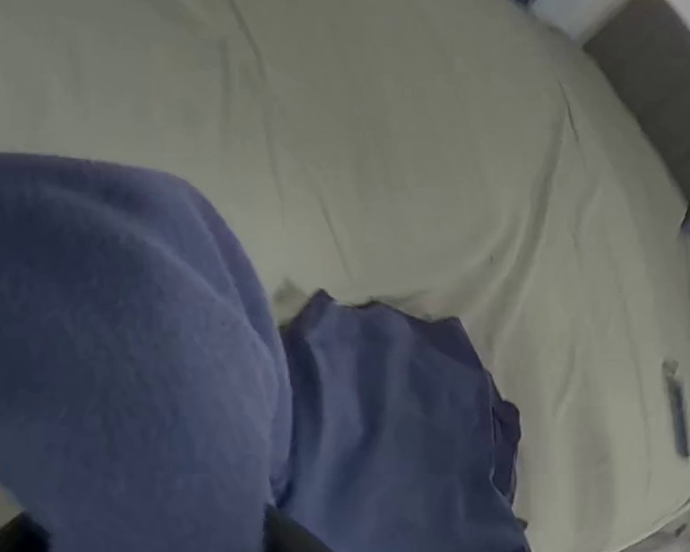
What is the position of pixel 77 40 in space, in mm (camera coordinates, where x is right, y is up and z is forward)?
(-183, 174, 306)

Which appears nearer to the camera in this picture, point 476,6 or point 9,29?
point 9,29

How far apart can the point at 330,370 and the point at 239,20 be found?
31.4 cm

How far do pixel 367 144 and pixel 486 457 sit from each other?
0.852ft

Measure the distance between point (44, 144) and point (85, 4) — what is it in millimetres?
151

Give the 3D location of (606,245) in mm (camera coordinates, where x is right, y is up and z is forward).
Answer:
(347, 33, 633)

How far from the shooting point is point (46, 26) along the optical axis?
11.62 inches

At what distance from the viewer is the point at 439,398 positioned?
34.5cm

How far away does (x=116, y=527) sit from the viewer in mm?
68

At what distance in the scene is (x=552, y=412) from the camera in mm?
436

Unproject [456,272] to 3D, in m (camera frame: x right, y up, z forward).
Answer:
(0.093, 0.002, 0.423)

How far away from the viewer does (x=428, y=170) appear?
46.1cm

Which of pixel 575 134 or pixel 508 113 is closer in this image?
pixel 508 113

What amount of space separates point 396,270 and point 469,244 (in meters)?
0.100

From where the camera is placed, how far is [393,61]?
1.715 ft

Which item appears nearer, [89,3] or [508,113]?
[89,3]

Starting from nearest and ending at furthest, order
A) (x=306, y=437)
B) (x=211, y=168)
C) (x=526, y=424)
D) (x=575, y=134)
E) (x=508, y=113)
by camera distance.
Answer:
(x=306, y=437) → (x=211, y=168) → (x=526, y=424) → (x=508, y=113) → (x=575, y=134)

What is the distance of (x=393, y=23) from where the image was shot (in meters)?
0.571

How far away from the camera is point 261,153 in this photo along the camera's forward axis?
35.5 cm

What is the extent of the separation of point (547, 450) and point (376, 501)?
7.98 inches

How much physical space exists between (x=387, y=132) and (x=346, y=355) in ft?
0.734

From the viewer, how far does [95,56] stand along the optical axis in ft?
1.013

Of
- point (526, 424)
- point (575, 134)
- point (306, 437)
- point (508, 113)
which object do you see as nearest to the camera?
point (306, 437)
